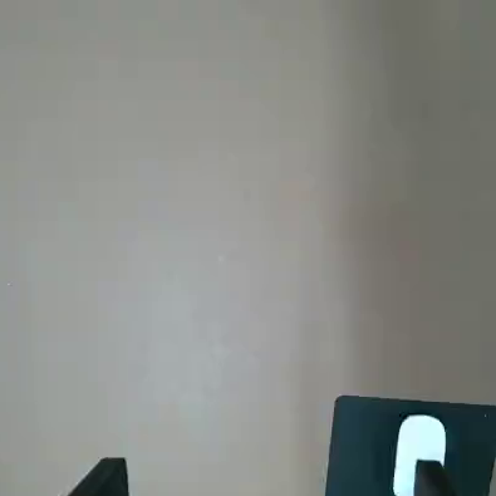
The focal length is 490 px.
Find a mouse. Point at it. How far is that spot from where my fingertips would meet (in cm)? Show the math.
Where the fingertips would meet: at (275, 466), depth ≈ 15.6 cm
Mouse: at (422, 433), depth ≈ 59.0 cm
Ahead = object depth - fingertip depth = 59.0 - 15.6 = 43.4 cm
Right of the fingertips ≈ 15.6 cm
Down from the fingertips ≈ 10.2 cm
Straight-line distance = sqrt(ahead^2 + right^2 + down^2) = sqrt(43.4^2 + 15.6^2 + 10.2^2) = 47.2 cm
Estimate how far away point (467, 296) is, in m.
0.566
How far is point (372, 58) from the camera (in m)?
0.512
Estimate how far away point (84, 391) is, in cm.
58.3
